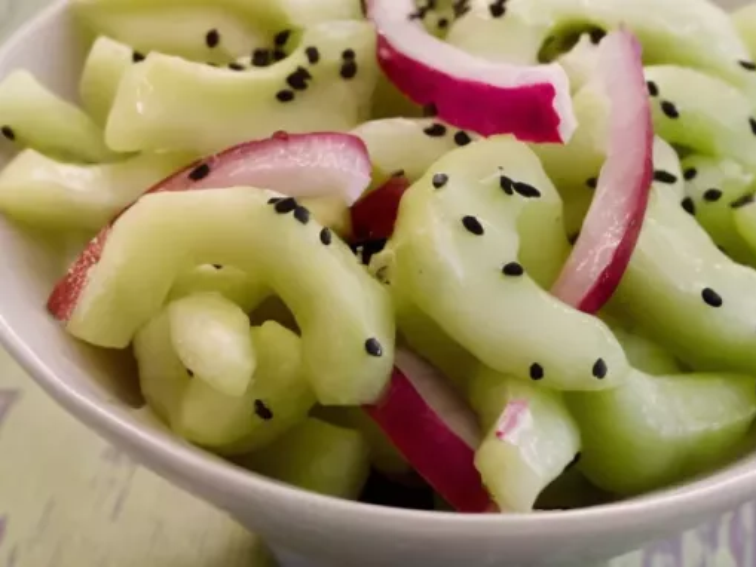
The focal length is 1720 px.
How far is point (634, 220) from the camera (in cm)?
22.1
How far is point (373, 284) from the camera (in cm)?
21.3
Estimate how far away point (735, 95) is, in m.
0.251
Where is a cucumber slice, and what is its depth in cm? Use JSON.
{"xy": [253, 250], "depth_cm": 21.2}
